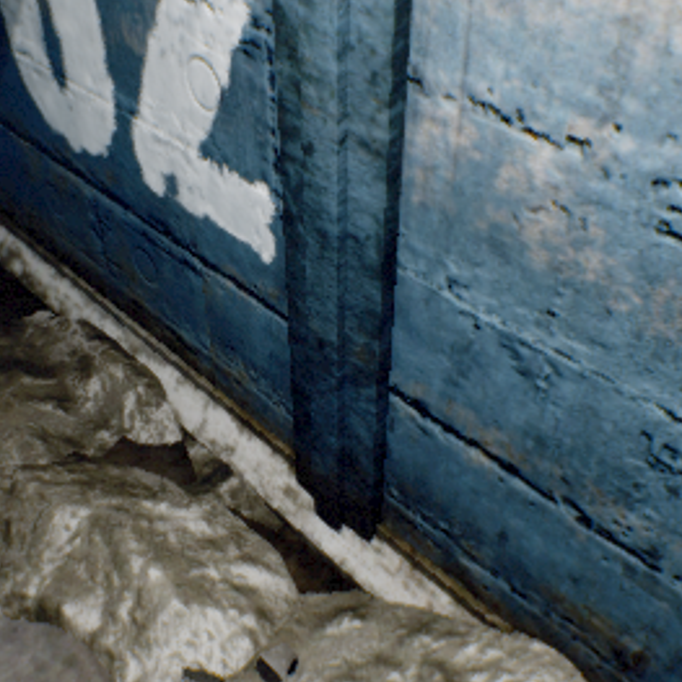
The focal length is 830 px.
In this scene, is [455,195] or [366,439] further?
[366,439]

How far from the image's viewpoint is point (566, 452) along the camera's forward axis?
1.42 m

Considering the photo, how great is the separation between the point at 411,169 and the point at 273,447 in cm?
104

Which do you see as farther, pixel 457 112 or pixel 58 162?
pixel 58 162

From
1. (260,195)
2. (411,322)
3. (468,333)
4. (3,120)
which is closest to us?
(468,333)

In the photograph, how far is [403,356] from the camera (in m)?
1.62

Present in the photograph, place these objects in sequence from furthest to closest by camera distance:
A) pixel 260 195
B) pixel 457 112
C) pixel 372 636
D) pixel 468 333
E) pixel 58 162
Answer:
pixel 58 162 → pixel 372 636 → pixel 260 195 → pixel 468 333 → pixel 457 112

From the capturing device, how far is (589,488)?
4.67 ft

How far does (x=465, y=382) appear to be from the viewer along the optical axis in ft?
4.98

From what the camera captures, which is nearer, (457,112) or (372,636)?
(457,112)

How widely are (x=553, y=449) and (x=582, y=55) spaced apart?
658 millimetres

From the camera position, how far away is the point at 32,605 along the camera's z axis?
1.95 metres

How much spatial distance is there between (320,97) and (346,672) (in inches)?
47.9

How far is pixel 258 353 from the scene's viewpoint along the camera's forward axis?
2.04m

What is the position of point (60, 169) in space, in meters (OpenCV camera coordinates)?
(-0.85, -0.51, 2.39)

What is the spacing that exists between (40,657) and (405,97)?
4.92 feet

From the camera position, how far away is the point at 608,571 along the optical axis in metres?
1.49

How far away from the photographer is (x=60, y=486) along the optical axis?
7.04 feet

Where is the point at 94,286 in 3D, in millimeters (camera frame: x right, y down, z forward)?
(-820, -179, 2649)

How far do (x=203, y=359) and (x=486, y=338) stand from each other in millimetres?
1072

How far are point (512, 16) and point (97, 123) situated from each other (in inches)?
51.4

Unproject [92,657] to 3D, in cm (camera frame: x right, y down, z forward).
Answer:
(-59, 74, 189)

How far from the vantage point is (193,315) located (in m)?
2.20
